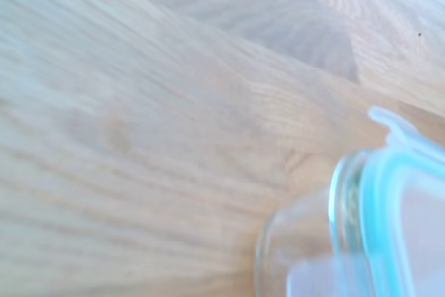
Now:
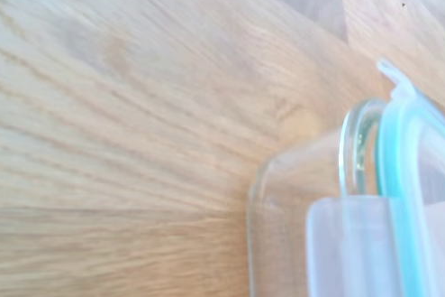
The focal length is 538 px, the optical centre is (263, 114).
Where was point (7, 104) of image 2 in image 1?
[15, 198]
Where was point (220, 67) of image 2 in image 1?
[223, 129]
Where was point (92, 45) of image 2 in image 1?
[93, 130]
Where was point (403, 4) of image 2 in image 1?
[419, 34]
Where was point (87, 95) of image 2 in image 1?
[91, 177]
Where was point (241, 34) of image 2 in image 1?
[244, 94]
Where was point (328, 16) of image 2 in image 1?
[336, 61]
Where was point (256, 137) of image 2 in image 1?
[264, 192]
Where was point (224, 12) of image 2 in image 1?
[225, 76]
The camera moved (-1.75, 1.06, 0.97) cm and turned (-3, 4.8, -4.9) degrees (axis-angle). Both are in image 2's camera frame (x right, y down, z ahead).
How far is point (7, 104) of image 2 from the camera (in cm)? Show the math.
Same point in image 1: (15, 198)
Lens distortion: small
With the camera's turn undone = (15, 198) rotated by (3, -4.8, 4.9) degrees = (-46, 148)
Disparity in x = -46 - 7 = -53 px
Pixels from centre = -46 - 263 = -309 px
Depth = (focal length × move right - pixels from centre × move ahead) / disparity = (538 × (-1.75) - (-309) × 0.97) / (-53) = (-941.5 - (-299.73)) / (-53) = -641.77 / (-53) = 12.1 cm
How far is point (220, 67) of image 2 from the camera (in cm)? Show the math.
Same point in image 1: (223, 129)
Lens distortion: small
With the camera's turn undone = (223, 129) rotated by (3, -4.8, 4.9) degrees = (177, 95)
Disparity in x = 177 - 220 = -43 px
Pixels from centre = 177 - 263 = -86 px
Depth = (focal length × move right - pixels from centre × move ahead) / disparity = (538 × (-1.75) - (-86) × 0.97) / (-43) = (-941.5 - (-83.42)) / (-43) = -858.08 / (-43) = 20.0 cm
